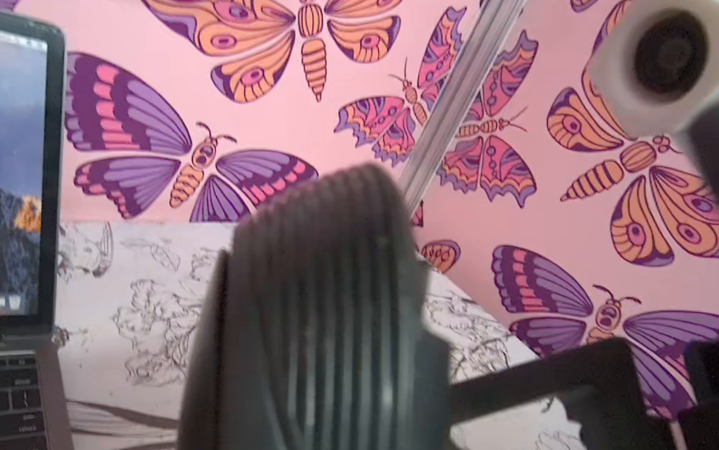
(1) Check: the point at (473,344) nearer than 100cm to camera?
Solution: yes
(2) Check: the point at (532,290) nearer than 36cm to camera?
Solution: no
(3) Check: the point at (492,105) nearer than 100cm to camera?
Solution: yes
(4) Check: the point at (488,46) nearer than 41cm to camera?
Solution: no
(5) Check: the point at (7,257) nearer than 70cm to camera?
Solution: yes
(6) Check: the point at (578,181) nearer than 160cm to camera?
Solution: yes
